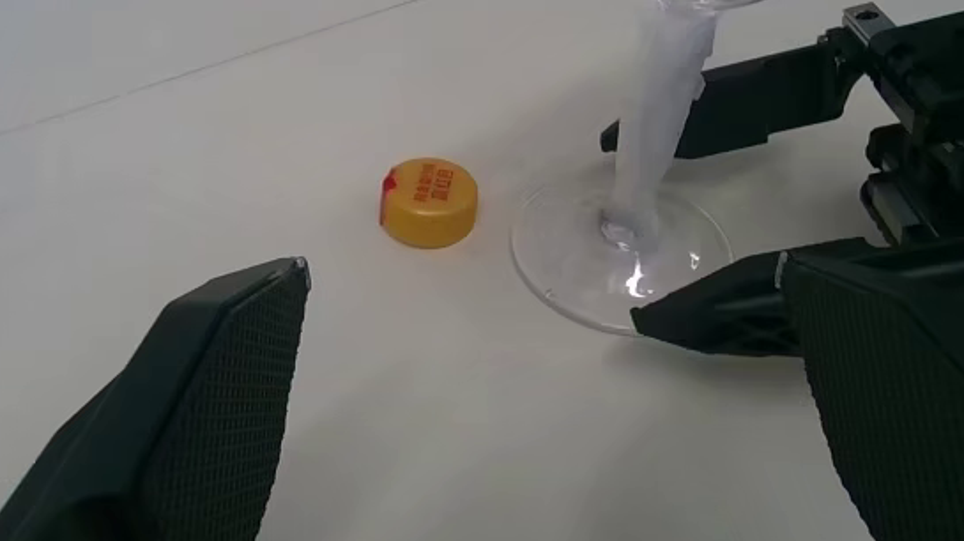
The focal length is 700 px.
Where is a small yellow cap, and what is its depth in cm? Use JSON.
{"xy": [430, 204], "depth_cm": 20.7}
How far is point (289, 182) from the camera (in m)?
0.231
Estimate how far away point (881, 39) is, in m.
0.189
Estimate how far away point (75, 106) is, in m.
0.255
